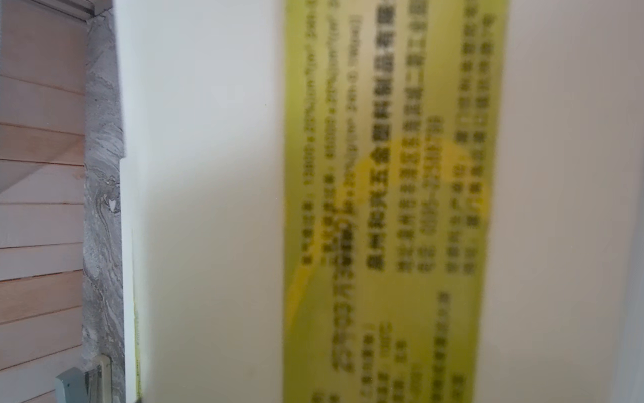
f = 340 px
Which of these is closer to the viewer: point [199, 39] or point [82, 89]?

Point [199, 39].

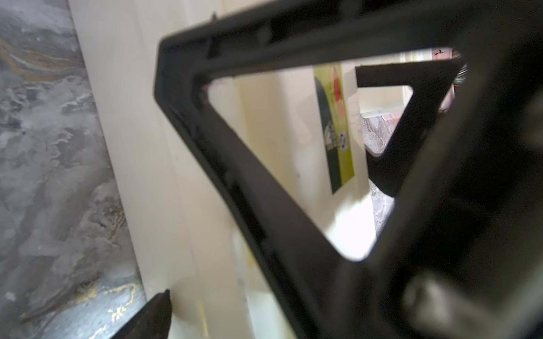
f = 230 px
Which of these is closer to the viewer: point [166, 0] or point [79, 91]?

Point [166, 0].

